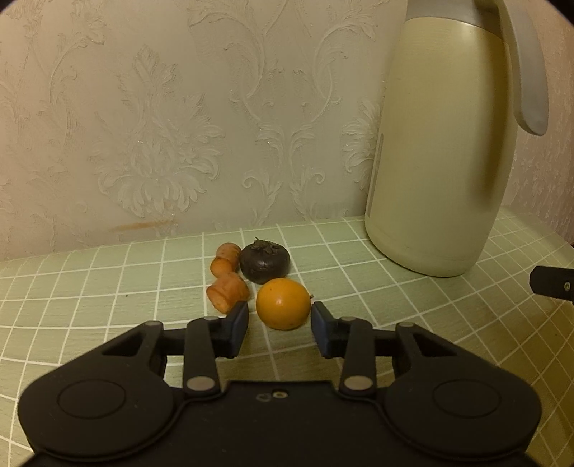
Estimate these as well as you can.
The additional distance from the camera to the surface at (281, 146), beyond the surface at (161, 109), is 5 centimeters.
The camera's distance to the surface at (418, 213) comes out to 19 centimeters.
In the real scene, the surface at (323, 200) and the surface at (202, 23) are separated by 23 centimeters, point to point.
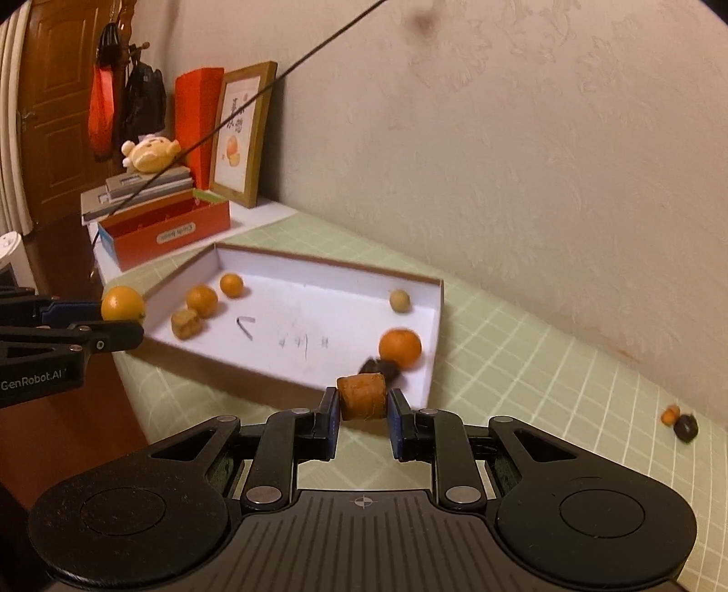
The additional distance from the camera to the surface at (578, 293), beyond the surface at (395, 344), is 8 centimeters.
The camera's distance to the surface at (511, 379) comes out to 33 centimeters.
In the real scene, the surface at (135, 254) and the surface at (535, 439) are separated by 60 centimeters, point to point.
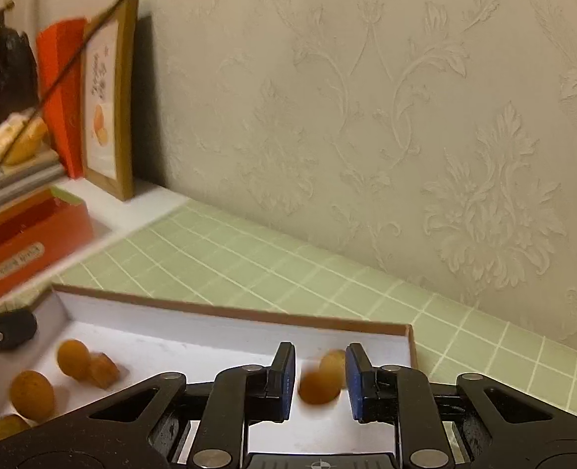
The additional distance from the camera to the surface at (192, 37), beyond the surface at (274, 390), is 37 centimeters.
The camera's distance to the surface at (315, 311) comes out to 32 centimeters.
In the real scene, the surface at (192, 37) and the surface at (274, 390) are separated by 51 centimeters, point to point.
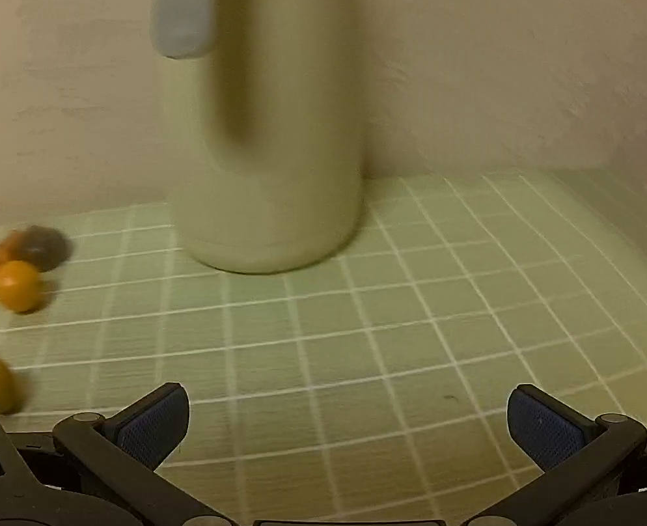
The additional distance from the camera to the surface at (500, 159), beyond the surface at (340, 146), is 17 centimeters.
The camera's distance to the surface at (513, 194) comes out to 40 centimeters.
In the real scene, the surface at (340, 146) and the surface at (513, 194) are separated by 19 centimeters, point to point.
